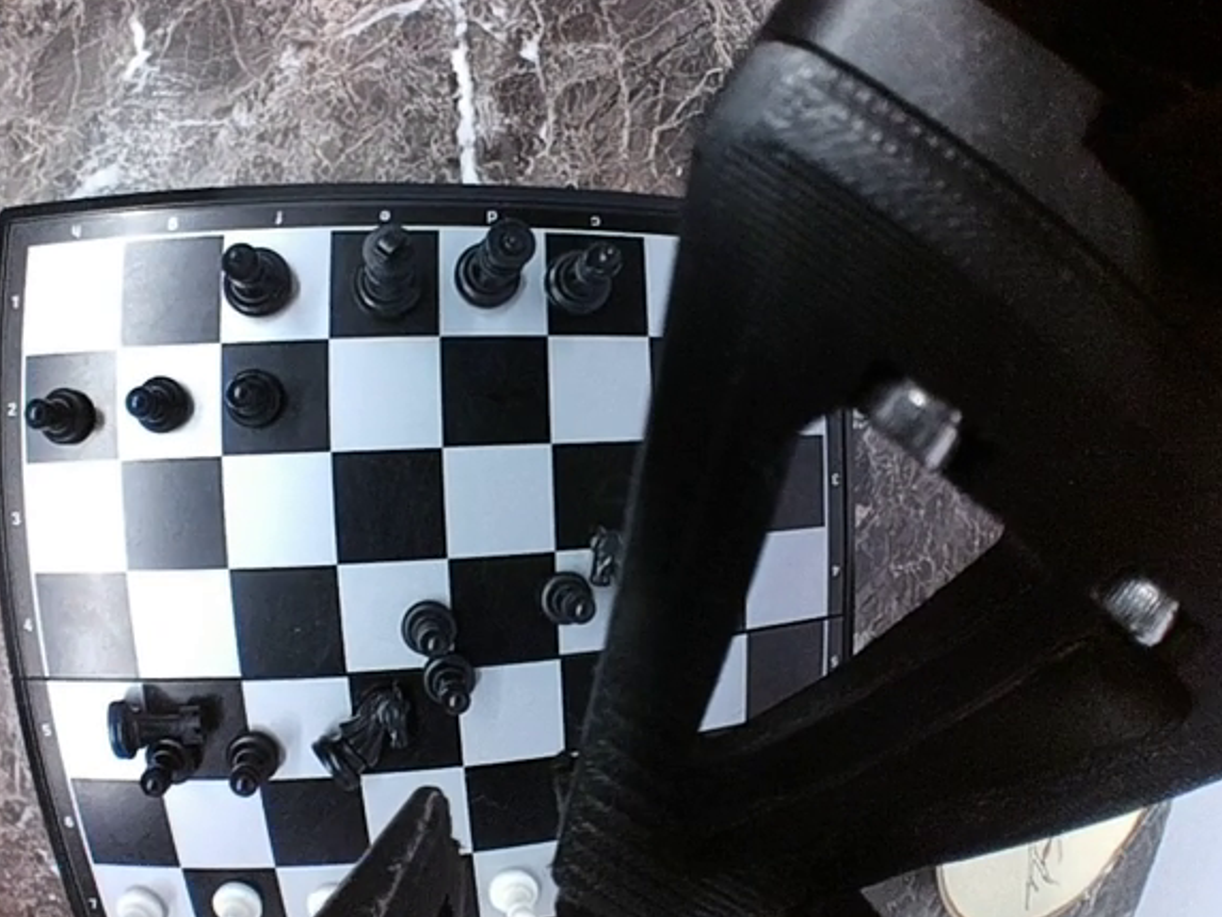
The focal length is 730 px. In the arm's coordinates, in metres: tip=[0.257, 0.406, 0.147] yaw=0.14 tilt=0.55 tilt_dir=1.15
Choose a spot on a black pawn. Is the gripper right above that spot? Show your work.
Black pawn: at (65, 416)
Going straight down, the gripper lands at: (594, 822)
Gap right in the picture ≈ -0.115 m
Gap up in the picture ≈ 0.064 m
Picture right, in the arm's axes = (cos(yaw), sin(yaw)) = (cos(0.14), sin(0.14)) = (0.990, 0.140)
Picture up, in the arm's axes = (-sin(yaw), cos(yaw)) = (-0.140, 0.990)
Move = gap right · picture right + gap up · picture up = -0.115 · (0.990, 0.140) + 0.064 · (-0.140, 0.990) = (-0.123, 0.047) m
Target = tip + move = (0.257, 0.406) + (-0.123, 0.047) = (0.134, 0.453) m
Length of the move = √((-0.123)² + 0.047²) = 0.132 m
Lined up (within 0.02 m)? 0.132 ≥ 0.02, so no
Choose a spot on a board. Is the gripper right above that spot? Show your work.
Board: at (235, 568)
Going straight down, the gripper lands at: (594, 822)
Gap right in the picture ≈ -0.067 m
Gap up in the picture ≈ 0.022 m
Picture right, in the arm's axes = (cos(yaw), sin(yaw)) = (cos(0.14), sin(0.14)) = (0.990, 0.140)
Picture up, in the arm's axes = (-sin(yaw), cos(yaw)) = (-0.140, 0.990)
Move = gap right · picture right + gap up · picture up = -0.067 · (0.990, 0.140) + 0.022 · (-0.140, 0.990) = (-0.069, 0.012) m
Target = tip + move = (0.257, 0.406) + (-0.069, 0.012) = (0.188, 0.418) m
Length of the move = √((-0.069)² + 0.012²) = 0.070 m
Lined up (within 0.02 m)? 0.070 ≥ 0.02, so no
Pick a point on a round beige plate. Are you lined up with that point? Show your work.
Round beige plate: at (1003, 892)
Going straight down, the gripper lands at: (594, 822)
Gap right in the picture ≈ 0.251 m
Gap up in the picture ≈ -0.164 m
Picture right, in the arm's axes = (cos(yaw), sin(yaw)) = (cos(0.14), sin(0.14)) = (0.990, 0.140)
Picture up, in the arm's axes = (-sin(yaw), cos(yaw)) = (-0.140, 0.990)
Move = gap right · picture right + gap up · picture up = 0.251 · (0.990, 0.140) + (-0.164) · (-0.140, 0.990) = (0.271, -0.127) m
Target = tip + move = (0.257, 0.406) + (0.271, -0.127) = (0.528, 0.279) m
Length of the move = √(0.271² + (-0.127)²) = 0.299 m
Lined up (within 0.02 m)? 0.299 ≥ 0.02, so no
